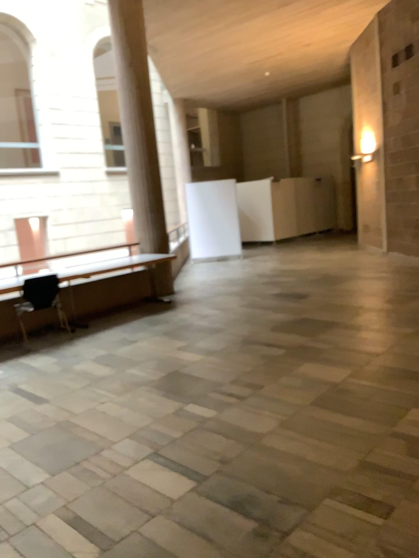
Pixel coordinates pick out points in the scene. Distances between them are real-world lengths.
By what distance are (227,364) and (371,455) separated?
182 centimetres

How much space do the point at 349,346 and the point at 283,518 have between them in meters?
2.47

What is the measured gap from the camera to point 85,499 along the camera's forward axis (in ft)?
8.05

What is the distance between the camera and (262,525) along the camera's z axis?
6.99 feet

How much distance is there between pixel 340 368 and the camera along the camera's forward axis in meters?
3.90

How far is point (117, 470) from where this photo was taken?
8.81 feet

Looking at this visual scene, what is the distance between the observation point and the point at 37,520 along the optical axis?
2.32 m

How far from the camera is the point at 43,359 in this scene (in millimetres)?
4852

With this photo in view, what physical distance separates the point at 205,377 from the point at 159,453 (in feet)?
3.98

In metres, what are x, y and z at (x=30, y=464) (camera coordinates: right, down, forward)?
(-1.09, 1.13, 2.85)

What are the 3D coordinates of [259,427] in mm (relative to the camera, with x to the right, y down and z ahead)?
(319, 971, 3051)

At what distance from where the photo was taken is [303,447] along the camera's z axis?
9.05 ft

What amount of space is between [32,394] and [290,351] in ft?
7.57

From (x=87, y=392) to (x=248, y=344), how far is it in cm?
166

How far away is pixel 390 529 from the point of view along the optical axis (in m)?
2.05

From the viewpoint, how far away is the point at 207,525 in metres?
2.17

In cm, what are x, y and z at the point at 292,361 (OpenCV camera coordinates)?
(72, 75, 416)
